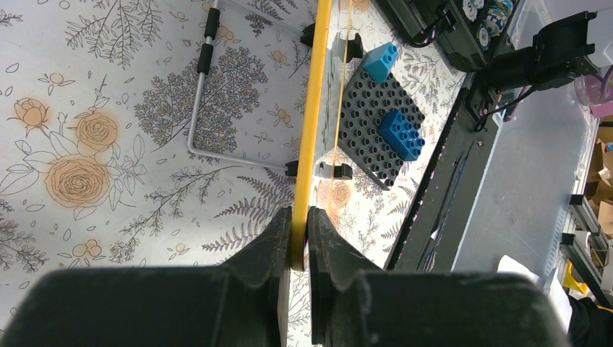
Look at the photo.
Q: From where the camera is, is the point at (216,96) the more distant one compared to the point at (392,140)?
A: No.
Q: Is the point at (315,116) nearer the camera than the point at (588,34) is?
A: Yes.
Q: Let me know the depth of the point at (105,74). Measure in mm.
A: 241 mm.
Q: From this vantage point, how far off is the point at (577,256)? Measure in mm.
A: 753 mm.
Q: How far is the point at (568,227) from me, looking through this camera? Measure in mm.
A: 775 mm.
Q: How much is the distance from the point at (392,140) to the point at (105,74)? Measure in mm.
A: 307 mm.
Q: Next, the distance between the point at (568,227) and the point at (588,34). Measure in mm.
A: 559 mm.
